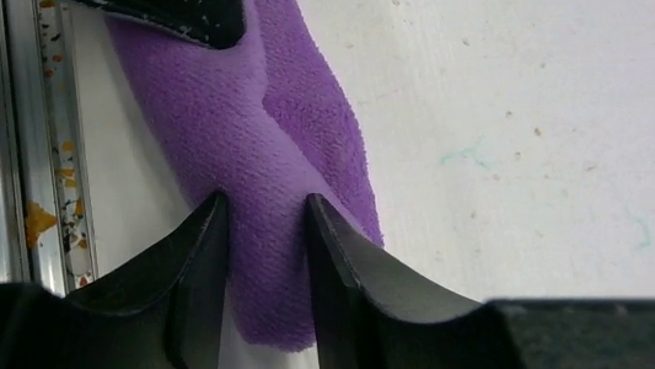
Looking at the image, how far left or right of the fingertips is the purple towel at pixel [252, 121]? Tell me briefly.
0.4 centimeters left, approximately.
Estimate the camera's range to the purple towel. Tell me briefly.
I'd say 14.3 centimeters.
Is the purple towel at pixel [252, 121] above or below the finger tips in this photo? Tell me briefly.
In the photo, the purple towel at pixel [252, 121] is above the finger tips.
